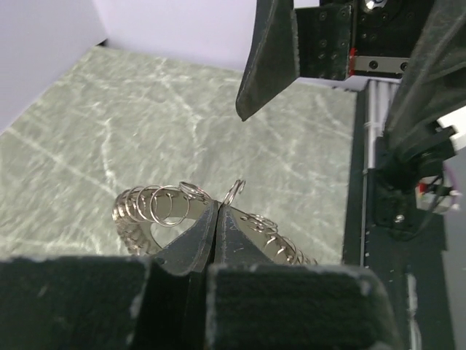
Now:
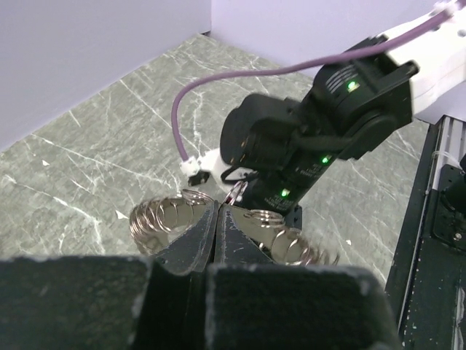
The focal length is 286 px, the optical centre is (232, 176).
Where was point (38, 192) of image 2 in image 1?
out of view
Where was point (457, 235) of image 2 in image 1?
[399, 216]
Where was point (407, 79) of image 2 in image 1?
moved
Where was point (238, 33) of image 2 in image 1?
[137, 36]
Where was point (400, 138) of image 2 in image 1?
[328, 118]
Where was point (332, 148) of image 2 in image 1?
moved
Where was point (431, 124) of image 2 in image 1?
[358, 91]
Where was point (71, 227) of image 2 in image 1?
out of view
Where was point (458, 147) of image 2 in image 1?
[386, 111]
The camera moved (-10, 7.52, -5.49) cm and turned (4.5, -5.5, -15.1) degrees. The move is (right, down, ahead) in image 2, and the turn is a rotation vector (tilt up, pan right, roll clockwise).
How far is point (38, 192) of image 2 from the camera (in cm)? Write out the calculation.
Match in image 1: out of view, so can't triangulate
Depth by eye ≈ 49.3 cm
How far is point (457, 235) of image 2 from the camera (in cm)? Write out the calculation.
Match in image 1: (399, 216)
Lens distortion: small
Corrected for the turn = (399, 216) rotated by (-4.5, 5.5, 15.1) degrees = (421, 292)
Shift in y = 292 - 235 = 57 px
Pixels from centre = 292 - 176 = 116 px
Depth = (focal length · move down - pixels from centre · move ahead) / shift = (286 · 7.52 - 116 · (-5.49)) / 57 = (2150.72 - (-636.84)) / 57 = 2787.56 / 57 = 48.9 cm
